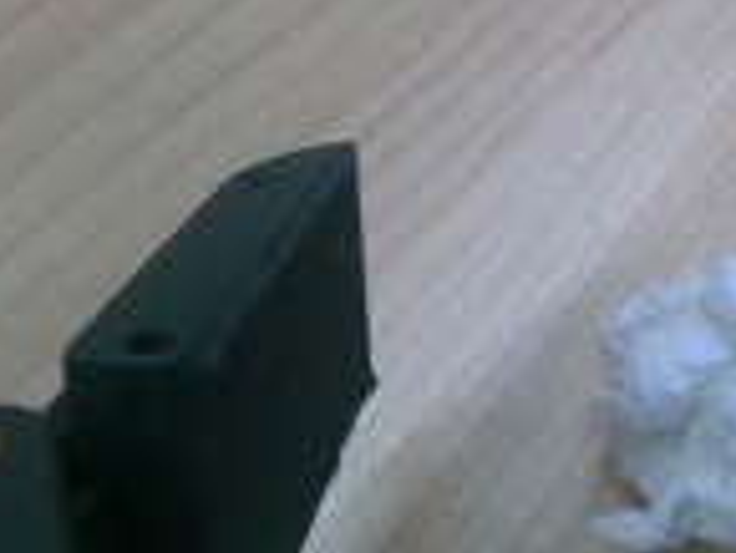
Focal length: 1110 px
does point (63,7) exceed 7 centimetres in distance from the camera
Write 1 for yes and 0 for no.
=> 1
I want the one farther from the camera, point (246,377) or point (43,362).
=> point (43,362)
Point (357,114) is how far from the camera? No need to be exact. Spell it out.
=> sixteen centimetres
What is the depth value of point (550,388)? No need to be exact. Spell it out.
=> fourteen centimetres
